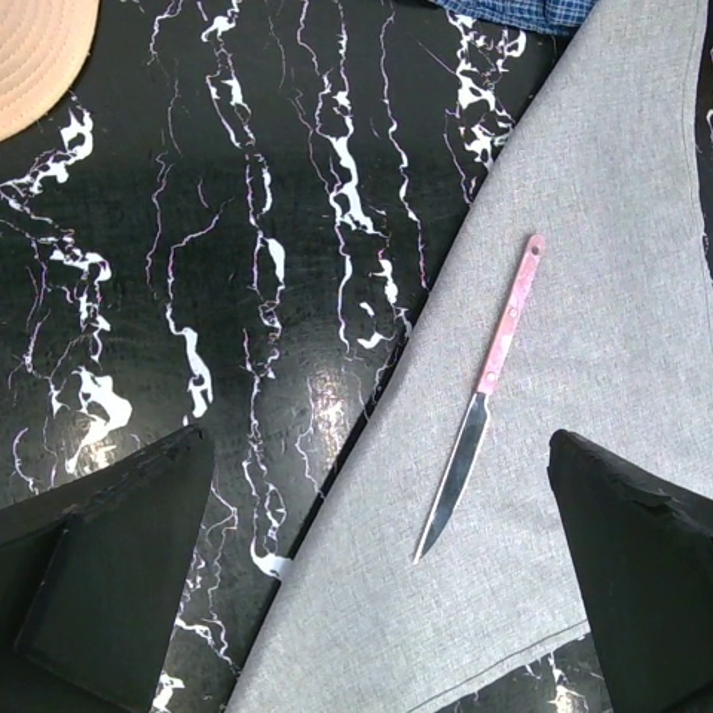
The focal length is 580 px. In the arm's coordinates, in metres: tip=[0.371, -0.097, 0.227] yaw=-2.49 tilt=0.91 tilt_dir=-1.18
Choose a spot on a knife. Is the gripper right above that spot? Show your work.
Knife: at (464, 456)
Going straight down, the gripper lands at: (274, 394)
Offset right in the image ≈ 0.127 m
Offset up in the image ≈ -0.043 m
Image right, in the arm's axes = (cos(yaw), sin(yaw)) = (cos(-2.49), sin(-2.49)) = (-0.795, -0.606)
Image up, in the arm's axes = (-sin(yaw), cos(yaw)) = (0.606, -0.795)
Move = offset right × image right + offset up × image up = 0.127 × (-0.795, -0.606) + (-0.043) × (0.606, -0.795) = (-0.127, -0.043) m
New position = tip + move = (0.371, -0.097) + (-0.127, -0.043) = (0.244, -0.140) m
Length of the move = √((-0.127)² + (-0.043)²) = 0.134 m
Lined up (within 0.02 m)? 0.134 ≥ 0.02, so no
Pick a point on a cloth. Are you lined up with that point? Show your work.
Cloth: at (615, 363)
Going straight down, the gripper lands at: (274, 394)
Offset right in the image ≈ 0.250 m
Offset up in the image ≈ 0.021 m
Image right, in the arm's axes = (cos(yaw), sin(yaw)) = (cos(-2.49), sin(-2.49)) = (-0.795, -0.606)
Image up, in the arm's axes = (-sin(yaw), cos(yaw)) = (0.606, -0.795)
Move = offset right × image right + offset up × image up = 0.250 × (-0.795, -0.606) + 0.021 × (0.606, -0.795) = (-0.186, -0.168) m
New position = tip + move = (0.371, -0.097) + (-0.186, -0.168) = (0.185, -0.265) m
Length of the move = √((-0.186)² + (-0.168)²) = 0.251 m
Lined up (within 0.02 m)? 0.251 ≥ 0.02, so no
